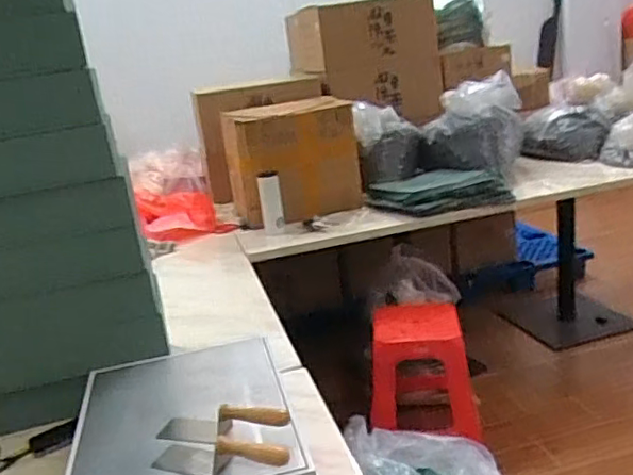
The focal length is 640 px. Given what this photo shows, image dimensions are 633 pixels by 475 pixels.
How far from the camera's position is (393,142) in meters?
2.50

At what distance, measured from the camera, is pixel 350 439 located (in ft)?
5.36

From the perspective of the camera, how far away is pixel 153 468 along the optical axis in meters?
0.81

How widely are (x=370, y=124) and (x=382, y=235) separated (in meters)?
0.52

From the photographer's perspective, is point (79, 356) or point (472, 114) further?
point (472, 114)

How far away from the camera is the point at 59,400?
120.9 centimetres

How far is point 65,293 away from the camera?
3.723ft

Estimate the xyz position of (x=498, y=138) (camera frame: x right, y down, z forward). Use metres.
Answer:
(0.702, -0.380, 2.503)

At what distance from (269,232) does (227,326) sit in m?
0.67

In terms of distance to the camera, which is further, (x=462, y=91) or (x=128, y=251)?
(x=462, y=91)

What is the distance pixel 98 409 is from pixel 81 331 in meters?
0.25

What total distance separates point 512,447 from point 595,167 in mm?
1154

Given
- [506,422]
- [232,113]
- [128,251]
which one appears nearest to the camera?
[128,251]

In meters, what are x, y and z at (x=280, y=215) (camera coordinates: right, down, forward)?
(-0.128, -0.077, 2.255)

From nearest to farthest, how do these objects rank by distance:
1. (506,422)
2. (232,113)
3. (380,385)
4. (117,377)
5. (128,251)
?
(117,377) < (128,251) < (380,385) < (506,422) < (232,113)

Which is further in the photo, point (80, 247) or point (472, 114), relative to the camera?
point (472, 114)

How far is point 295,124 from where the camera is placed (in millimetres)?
2157

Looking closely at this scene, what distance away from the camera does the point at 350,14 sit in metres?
2.72

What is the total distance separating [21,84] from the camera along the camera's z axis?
0.97 meters

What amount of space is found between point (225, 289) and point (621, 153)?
5.307ft

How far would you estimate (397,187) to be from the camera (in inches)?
91.09

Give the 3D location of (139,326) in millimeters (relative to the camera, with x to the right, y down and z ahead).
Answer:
(-337, 170, 1216)

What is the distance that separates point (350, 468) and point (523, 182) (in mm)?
1772
